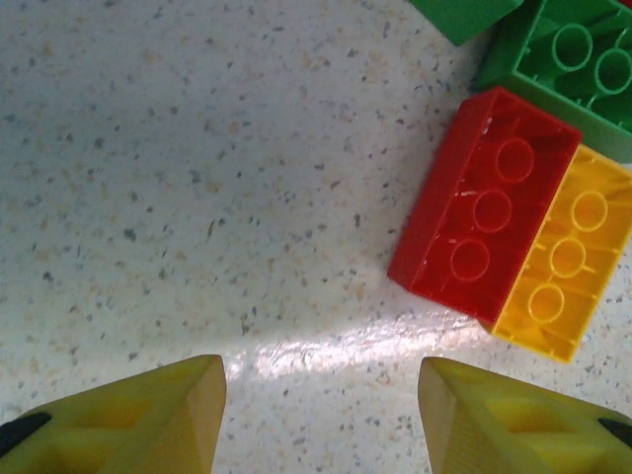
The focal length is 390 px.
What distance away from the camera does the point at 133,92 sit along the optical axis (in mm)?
114

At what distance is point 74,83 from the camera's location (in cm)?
11.1

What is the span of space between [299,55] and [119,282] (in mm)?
91

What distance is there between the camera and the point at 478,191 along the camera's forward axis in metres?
0.113

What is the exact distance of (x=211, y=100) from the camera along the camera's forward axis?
118 millimetres

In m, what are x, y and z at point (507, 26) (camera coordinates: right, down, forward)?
(0.059, -0.065, 0.118)

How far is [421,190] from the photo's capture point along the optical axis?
132 millimetres

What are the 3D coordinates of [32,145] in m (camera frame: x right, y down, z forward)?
(-0.084, -0.027, 0.112)

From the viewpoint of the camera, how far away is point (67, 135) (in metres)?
0.113

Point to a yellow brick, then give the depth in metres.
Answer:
[563,257], 0.122 metres

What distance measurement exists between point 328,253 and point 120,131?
0.075 meters

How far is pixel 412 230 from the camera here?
12.4 cm

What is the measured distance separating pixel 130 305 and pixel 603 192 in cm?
15.5

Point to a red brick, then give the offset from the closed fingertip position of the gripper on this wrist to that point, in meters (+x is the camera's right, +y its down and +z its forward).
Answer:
(484, 202), offset (0.049, -0.044, 0.021)

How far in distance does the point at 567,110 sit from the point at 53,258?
0.528 ft

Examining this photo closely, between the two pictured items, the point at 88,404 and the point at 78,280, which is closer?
the point at 88,404

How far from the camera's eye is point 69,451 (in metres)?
0.058
